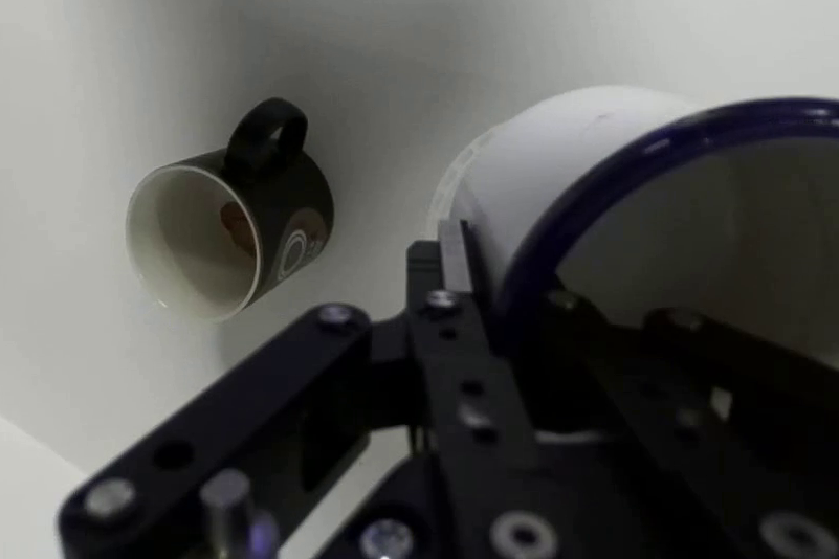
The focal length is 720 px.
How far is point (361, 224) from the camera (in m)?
0.438
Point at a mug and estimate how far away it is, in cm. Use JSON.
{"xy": [228, 225], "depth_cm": 47.1}
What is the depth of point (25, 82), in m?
0.539
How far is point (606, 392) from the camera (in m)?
0.098
